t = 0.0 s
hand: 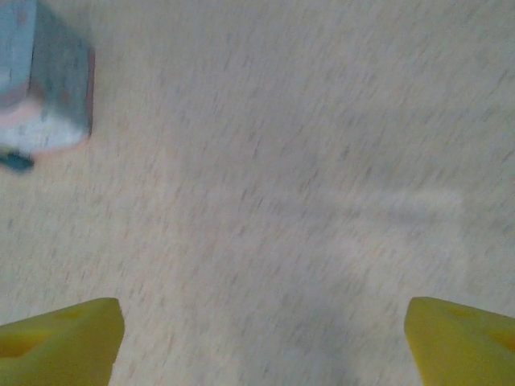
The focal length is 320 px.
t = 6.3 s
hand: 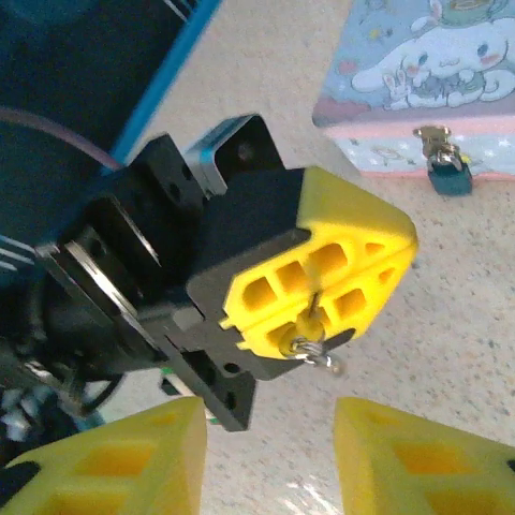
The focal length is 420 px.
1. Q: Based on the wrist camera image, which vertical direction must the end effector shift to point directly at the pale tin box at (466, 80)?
up
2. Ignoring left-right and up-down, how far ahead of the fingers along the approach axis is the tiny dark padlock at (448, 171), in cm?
about 20.8cm
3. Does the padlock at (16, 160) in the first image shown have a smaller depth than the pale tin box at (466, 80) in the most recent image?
no
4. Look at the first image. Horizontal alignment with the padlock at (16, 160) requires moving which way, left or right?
left
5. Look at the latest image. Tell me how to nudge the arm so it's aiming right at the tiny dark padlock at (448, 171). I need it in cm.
right 12.0cm / up 0.3cm
